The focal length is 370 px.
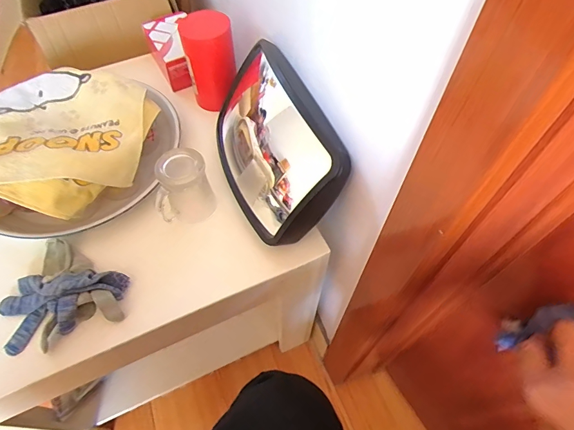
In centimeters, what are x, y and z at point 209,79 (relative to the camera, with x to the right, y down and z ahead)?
(-13.6, -23.6, 63.1)

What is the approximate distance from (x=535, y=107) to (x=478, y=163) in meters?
0.048

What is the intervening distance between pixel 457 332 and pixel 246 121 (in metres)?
0.439

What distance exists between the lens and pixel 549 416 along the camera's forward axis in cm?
30.3

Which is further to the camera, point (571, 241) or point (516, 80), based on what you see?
point (571, 241)

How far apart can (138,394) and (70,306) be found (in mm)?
419

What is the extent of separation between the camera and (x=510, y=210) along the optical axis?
27.8 cm

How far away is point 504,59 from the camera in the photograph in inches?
7.42

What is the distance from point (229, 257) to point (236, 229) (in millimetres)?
44

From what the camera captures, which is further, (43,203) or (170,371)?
(170,371)

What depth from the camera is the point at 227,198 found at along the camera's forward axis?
55.1 cm

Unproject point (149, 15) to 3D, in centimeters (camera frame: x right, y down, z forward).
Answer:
(-33.5, -48.6, 87.4)

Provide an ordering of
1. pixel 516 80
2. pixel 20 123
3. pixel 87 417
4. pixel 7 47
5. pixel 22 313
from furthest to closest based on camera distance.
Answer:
pixel 7 47 > pixel 87 417 > pixel 20 123 > pixel 22 313 > pixel 516 80

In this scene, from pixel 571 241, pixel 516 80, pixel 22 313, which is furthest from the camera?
pixel 22 313

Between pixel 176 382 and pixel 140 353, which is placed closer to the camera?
pixel 140 353

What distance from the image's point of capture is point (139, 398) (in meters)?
0.758

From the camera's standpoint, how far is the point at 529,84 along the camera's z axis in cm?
18.2

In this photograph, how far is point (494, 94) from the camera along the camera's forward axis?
0.201m

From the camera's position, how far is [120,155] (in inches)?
19.86

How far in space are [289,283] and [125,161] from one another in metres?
0.293

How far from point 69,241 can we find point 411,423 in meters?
0.801

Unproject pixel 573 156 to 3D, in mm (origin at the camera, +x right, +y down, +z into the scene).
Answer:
(176, -36, 234)

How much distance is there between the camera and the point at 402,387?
87.1 cm
